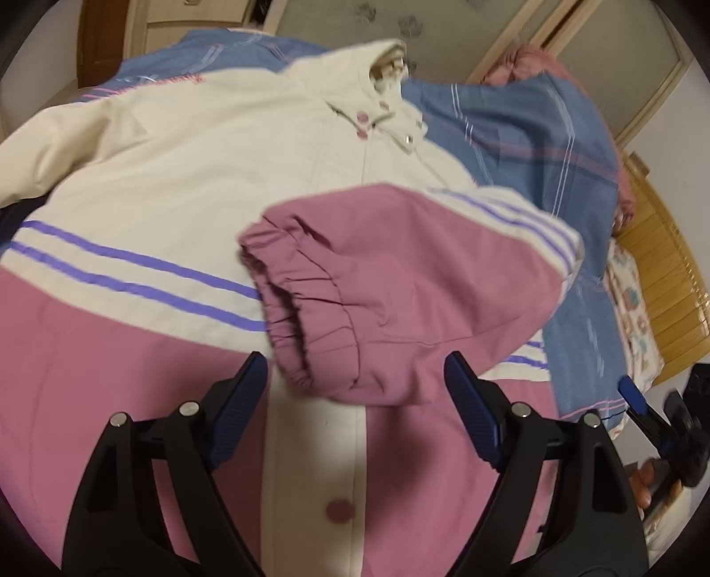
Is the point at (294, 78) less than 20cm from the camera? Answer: no
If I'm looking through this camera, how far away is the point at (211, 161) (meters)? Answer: 0.191m
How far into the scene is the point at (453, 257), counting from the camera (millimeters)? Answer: 171mm
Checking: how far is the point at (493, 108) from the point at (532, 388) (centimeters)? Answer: 71.8cm
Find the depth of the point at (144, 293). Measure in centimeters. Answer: 12.3cm
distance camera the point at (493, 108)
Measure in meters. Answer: 0.572m
